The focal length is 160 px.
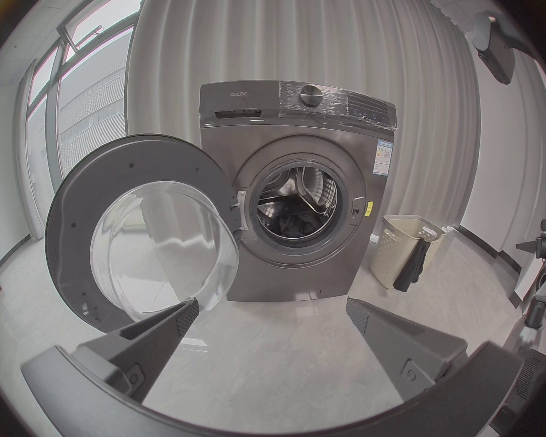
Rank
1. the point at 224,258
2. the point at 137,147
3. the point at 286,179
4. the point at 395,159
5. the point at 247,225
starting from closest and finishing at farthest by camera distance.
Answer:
the point at 137,147, the point at 224,258, the point at 247,225, the point at 286,179, the point at 395,159

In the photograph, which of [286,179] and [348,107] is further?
[286,179]

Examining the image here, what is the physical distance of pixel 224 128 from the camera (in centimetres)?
36.9

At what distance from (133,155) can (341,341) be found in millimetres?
839

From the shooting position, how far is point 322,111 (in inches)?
13.96

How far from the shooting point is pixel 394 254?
26.26 inches

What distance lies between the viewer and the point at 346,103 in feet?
1.149

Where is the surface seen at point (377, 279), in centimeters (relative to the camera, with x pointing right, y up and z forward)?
(62.9, -36.1, 80.1)

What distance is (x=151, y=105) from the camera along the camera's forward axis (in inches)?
25.78

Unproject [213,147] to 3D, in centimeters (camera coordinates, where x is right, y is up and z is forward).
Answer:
(-16.1, 19.5, 39.0)

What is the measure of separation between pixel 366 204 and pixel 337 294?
0.457 m

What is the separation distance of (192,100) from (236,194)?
0.721 m

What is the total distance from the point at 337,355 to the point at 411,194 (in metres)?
1.378

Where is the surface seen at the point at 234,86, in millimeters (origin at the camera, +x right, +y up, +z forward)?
(-97, 338, 324)

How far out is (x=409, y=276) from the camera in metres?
0.569

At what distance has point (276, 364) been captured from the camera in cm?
42.9

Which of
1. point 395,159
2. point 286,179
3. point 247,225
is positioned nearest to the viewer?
point 247,225

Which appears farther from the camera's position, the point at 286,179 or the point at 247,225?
the point at 286,179

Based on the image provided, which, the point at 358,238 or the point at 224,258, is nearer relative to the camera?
the point at 224,258

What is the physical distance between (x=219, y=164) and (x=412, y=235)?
1.211 meters

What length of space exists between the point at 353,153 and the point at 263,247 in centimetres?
42.2

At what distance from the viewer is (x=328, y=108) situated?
35.3 cm

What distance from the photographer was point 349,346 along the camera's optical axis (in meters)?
0.476
